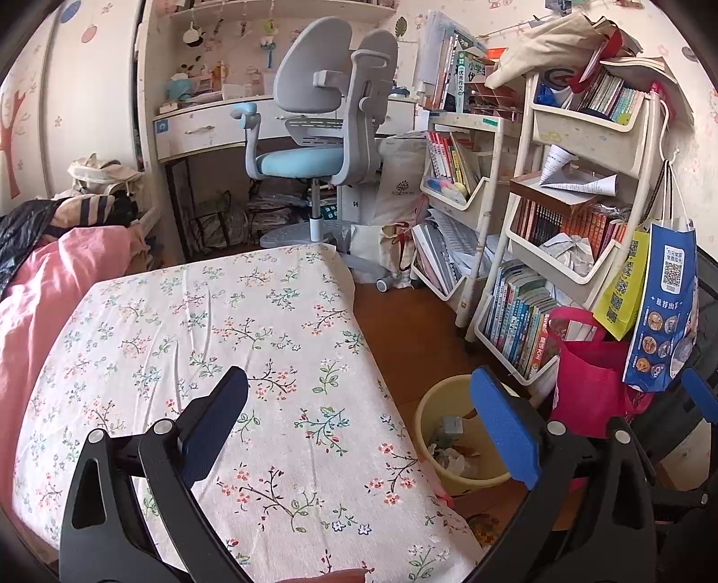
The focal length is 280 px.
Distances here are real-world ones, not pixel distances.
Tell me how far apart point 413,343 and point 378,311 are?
0.194 metres

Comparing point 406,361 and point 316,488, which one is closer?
point 316,488

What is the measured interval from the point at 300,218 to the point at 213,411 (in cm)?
155.2

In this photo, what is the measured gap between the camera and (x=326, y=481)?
6.83 inches

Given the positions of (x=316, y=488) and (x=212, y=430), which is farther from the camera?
(x=316, y=488)

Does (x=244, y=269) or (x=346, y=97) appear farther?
(x=346, y=97)

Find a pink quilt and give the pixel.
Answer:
[41, 287]

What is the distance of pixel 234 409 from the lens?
0.094 m

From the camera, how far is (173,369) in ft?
0.843

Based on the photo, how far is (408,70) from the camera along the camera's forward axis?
1.130m

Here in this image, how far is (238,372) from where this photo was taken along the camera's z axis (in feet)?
0.336

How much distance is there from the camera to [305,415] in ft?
0.740

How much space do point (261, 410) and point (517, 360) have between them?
73.9 centimetres

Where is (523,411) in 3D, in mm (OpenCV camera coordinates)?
(56, 40, 74)

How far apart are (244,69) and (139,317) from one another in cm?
159.3

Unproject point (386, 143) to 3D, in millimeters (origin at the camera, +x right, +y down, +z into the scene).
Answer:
(106, -539, 902)

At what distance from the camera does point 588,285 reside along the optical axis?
0.413m

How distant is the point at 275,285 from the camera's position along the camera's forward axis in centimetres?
39.0
